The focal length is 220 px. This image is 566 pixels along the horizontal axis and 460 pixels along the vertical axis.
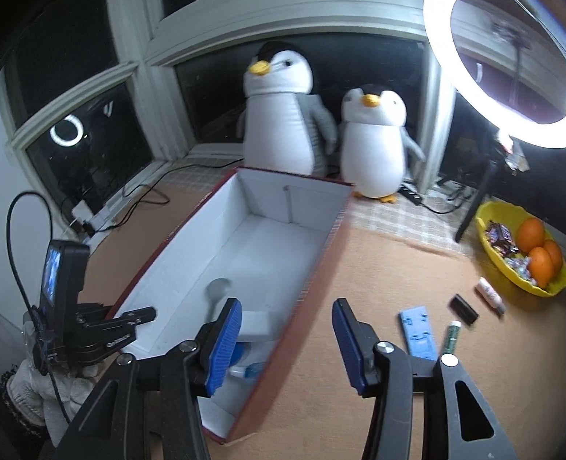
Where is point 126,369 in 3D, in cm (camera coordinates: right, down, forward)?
(-5.7, 4.9, 5.4)

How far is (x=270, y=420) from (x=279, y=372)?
0.079m

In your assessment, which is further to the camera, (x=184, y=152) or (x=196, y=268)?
(x=184, y=152)

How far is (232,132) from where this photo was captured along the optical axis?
0.597 meters

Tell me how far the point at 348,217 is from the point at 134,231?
18.00 inches

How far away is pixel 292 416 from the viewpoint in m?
0.183

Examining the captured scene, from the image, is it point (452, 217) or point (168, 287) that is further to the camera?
point (452, 217)

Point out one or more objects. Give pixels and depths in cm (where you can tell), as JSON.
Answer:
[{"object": "black block", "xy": [465, 309], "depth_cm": 21.8}, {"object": "ring light", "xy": [504, 65]}, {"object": "brown mat", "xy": [321, 381], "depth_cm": 20.8}, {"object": "yellow bowl", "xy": [483, 219]}, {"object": "white tube", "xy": [489, 292]}, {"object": "green tube", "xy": [450, 337], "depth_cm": 19.9}]

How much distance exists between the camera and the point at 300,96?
1.119 ft

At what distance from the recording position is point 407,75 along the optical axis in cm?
30.2

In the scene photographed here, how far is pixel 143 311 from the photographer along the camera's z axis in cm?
22.1

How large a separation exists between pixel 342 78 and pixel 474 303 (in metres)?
0.467

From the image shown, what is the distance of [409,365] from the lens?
58mm

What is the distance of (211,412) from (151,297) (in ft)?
0.520

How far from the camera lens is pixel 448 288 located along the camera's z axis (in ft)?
0.843

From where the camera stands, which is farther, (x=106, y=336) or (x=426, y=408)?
(x=106, y=336)

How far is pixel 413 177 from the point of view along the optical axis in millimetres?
417

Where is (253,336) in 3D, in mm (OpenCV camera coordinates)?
(-33, 120, 232)
